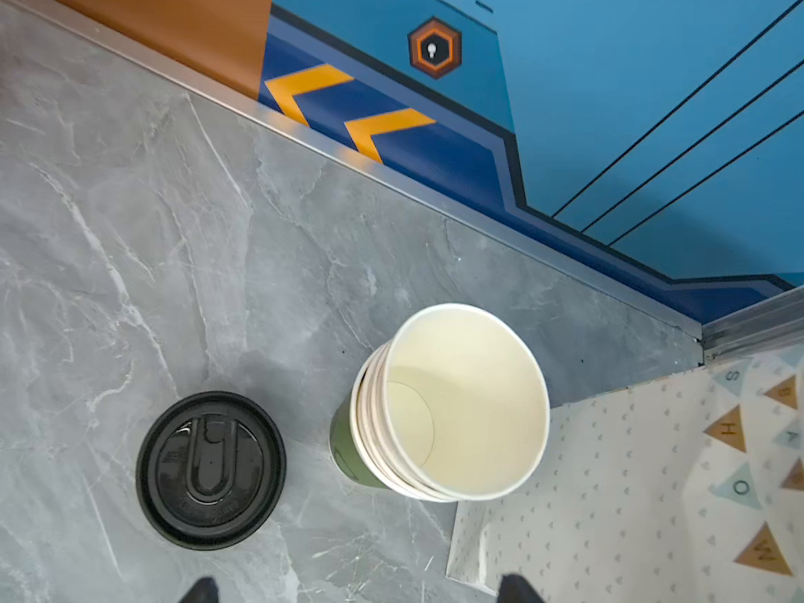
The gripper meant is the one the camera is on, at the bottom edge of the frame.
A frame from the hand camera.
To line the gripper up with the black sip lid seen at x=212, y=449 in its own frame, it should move 8.5 cm left and 9.6 cm down.
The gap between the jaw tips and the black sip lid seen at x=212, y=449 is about 20.5 cm.
